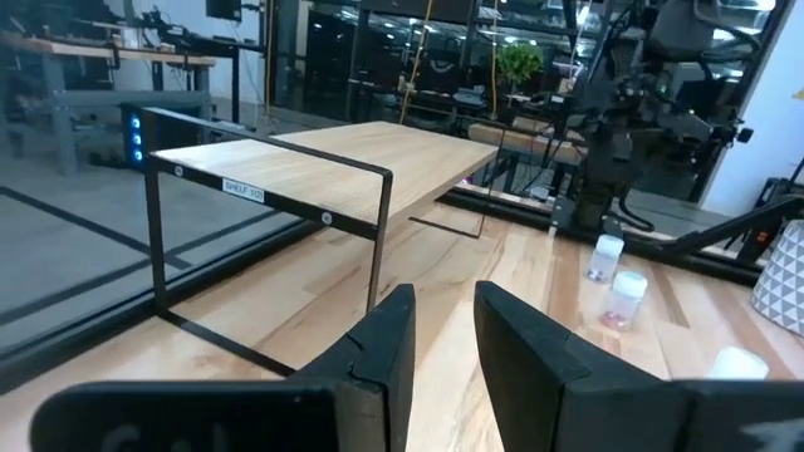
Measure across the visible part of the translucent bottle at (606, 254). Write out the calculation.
Actual size: about 6.6 cm
Opposite edges: (597, 280), (613, 236)
Size in pixels = sqrt((613 - 597)^2 + (280 - 236)^2) = 47 px
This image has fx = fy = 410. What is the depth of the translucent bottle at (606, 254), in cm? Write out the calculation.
Depth = focal length * actual size / size in pixels = 410 * 6.6 / 47 = 57.6 cm
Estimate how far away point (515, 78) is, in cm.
219.0
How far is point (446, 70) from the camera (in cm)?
332.2
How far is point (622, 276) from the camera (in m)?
0.46
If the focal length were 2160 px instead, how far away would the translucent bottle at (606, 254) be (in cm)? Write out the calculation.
Depth = focal length * actual size / size in pixels = 2160 * 6.6 / 47 = 303.3 cm
